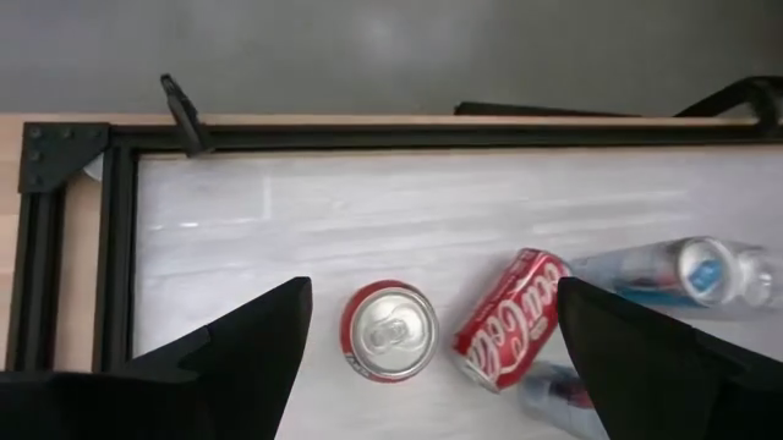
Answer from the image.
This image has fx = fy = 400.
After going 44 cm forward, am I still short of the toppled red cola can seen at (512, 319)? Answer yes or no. No.
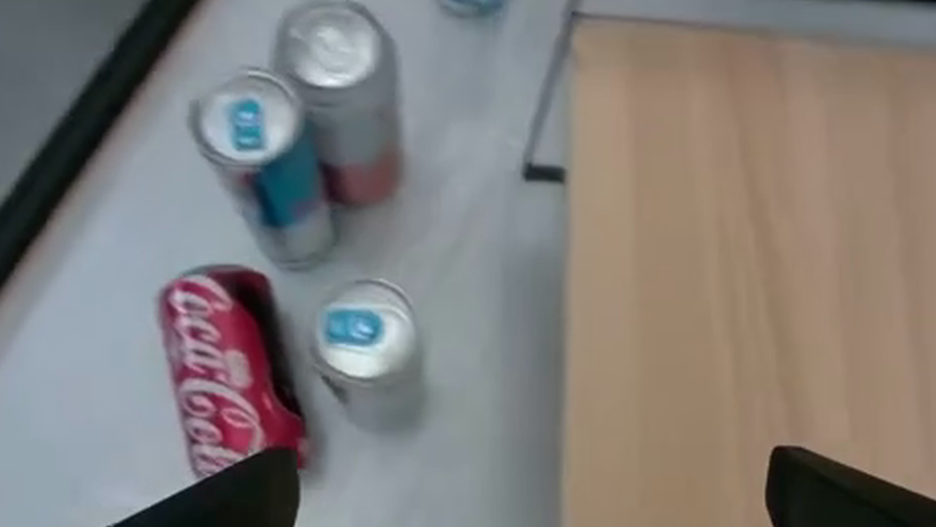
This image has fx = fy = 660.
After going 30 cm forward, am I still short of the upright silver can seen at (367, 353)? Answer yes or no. No.
